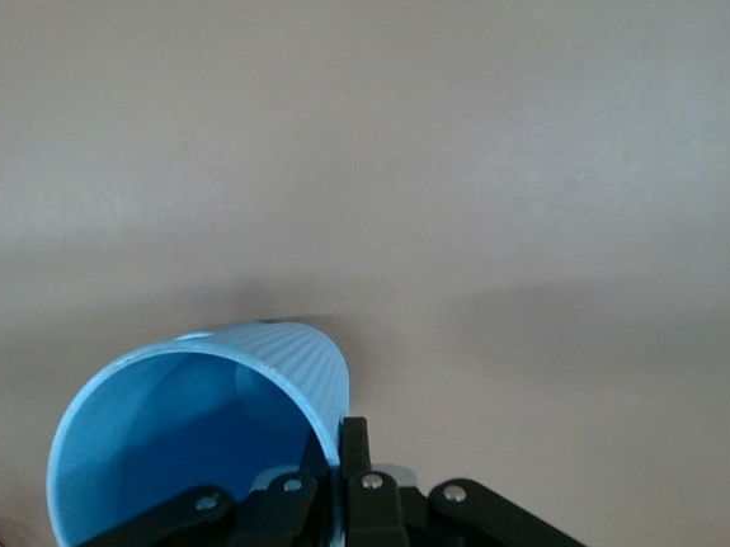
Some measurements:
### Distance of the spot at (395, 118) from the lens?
Approximately 38.9 centimeters.

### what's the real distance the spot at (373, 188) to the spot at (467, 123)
9.0 centimeters

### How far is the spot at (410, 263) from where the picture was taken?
40.1 centimeters, roughly.

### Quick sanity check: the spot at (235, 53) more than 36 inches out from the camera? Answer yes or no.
no

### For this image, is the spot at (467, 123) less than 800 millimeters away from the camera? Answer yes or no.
yes

